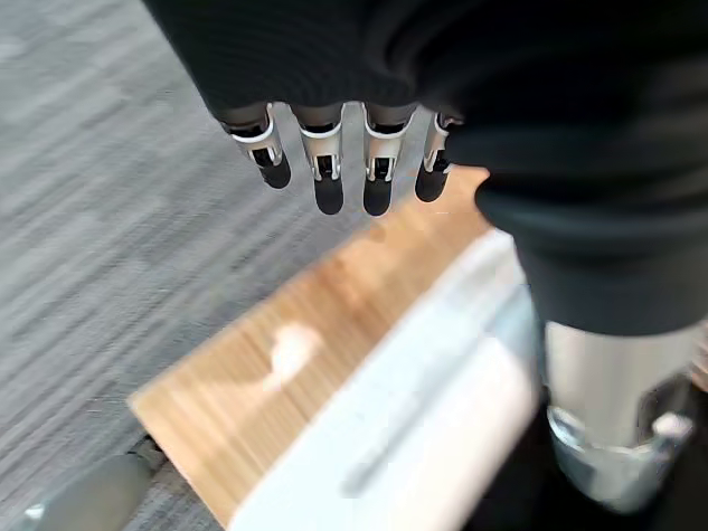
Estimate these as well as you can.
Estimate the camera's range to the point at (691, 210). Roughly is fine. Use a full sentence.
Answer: From the viewpoint of this photo, the point at (691, 210) is 5 cm away.
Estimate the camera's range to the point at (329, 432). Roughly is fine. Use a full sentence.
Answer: From the viewpoint of this photo, the point at (329, 432) is 10 cm away.
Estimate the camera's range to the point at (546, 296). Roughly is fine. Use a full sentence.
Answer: From the viewpoint of this photo, the point at (546, 296) is 7 cm away.
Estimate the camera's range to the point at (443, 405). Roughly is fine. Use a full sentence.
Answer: From the viewpoint of this photo, the point at (443, 405) is 9 cm away.
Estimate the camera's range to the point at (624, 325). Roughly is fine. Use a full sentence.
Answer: From the viewpoint of this photo, the point at (624, 325) is 7 cm away.
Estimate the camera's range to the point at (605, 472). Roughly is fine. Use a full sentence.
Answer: From the viewpoint of this photo, the point at (605, 472) is 8 cm away.
